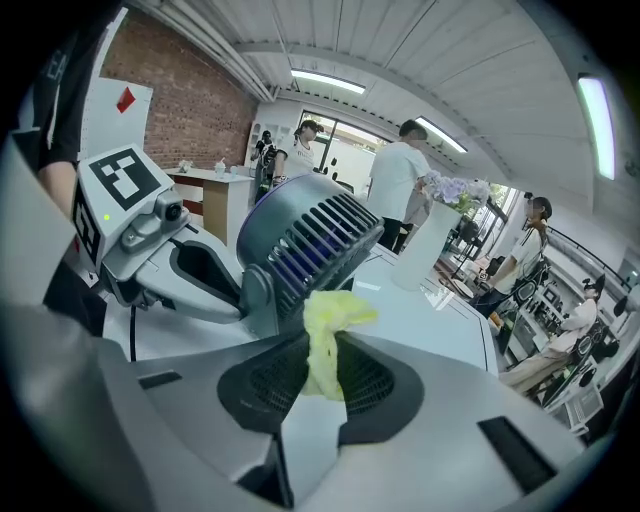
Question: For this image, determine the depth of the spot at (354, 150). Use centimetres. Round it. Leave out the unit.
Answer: 350

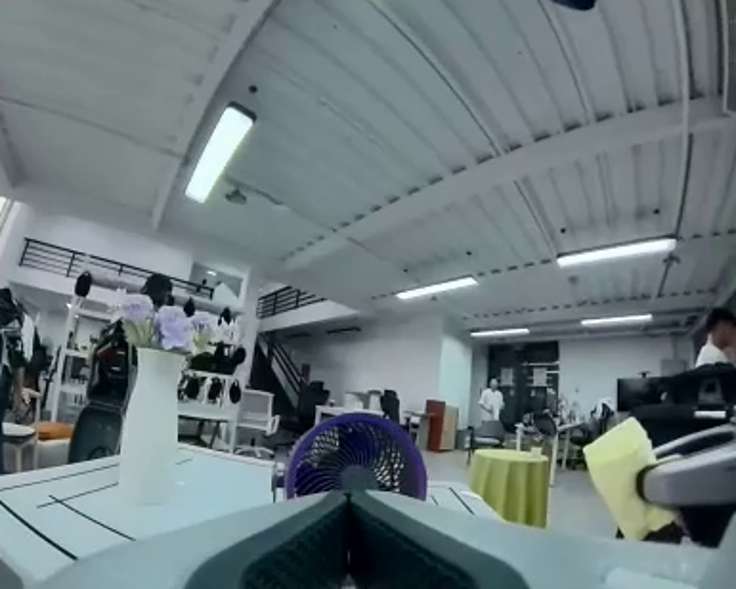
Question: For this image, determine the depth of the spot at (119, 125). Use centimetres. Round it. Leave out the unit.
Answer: 181

